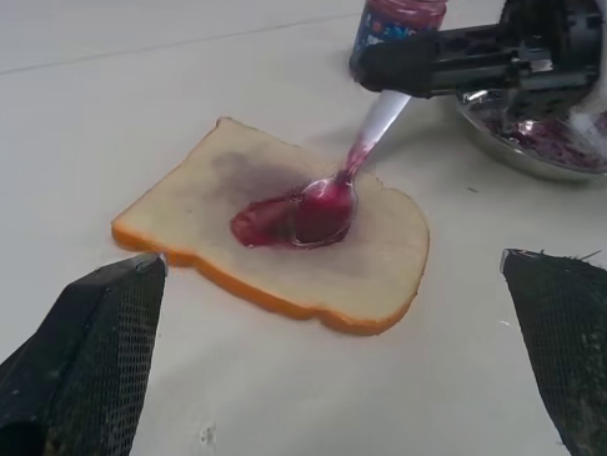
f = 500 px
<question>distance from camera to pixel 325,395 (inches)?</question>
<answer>about 7.3 in</answer>
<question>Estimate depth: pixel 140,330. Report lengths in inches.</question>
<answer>about 3.4 in</answer>
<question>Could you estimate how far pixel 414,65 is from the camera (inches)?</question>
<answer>about 9.5 in</answer>
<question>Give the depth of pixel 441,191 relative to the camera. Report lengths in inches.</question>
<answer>about 11.5 in</answer>
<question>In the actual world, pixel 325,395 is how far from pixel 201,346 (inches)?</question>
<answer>about 2.0 in</answer>
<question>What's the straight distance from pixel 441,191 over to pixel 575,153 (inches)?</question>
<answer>about 4.9 in</answer>
